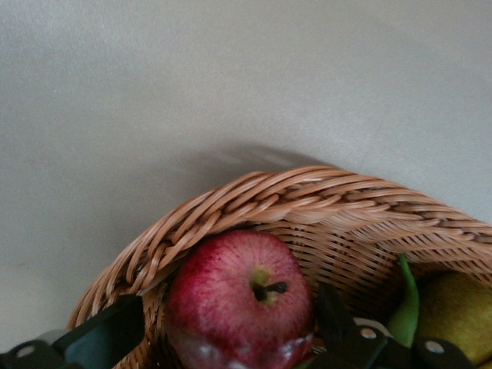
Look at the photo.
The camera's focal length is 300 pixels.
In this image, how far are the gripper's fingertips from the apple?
About 4.3 cm
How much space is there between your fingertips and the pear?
About 13.1 cm
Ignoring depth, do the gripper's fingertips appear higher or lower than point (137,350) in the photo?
Higher
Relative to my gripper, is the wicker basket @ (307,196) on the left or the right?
Right
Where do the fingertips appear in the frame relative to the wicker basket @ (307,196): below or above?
Below
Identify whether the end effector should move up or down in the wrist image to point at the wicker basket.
Up
